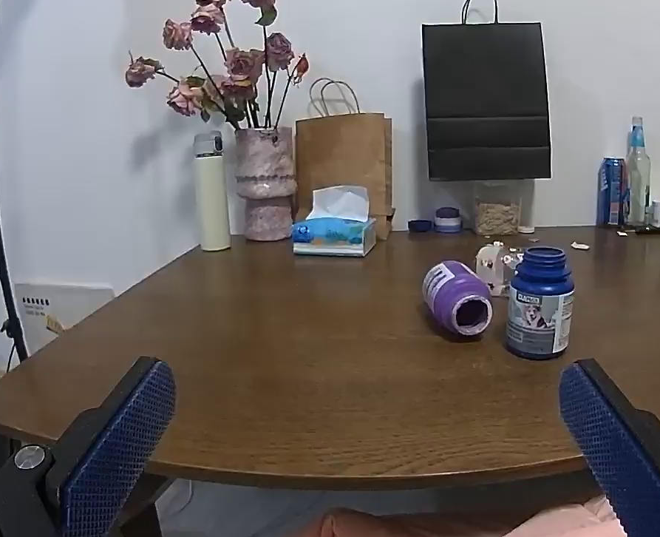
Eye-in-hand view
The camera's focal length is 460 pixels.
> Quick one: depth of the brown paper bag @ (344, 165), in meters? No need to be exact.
0.93 m
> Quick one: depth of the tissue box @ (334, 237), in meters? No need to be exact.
0.80 m
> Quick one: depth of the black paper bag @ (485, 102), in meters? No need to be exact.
0.81 m
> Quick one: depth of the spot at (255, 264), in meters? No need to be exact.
0.79 m
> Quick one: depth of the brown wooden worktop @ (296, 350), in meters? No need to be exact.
0.46 m
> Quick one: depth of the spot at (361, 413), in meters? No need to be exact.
0.34 m
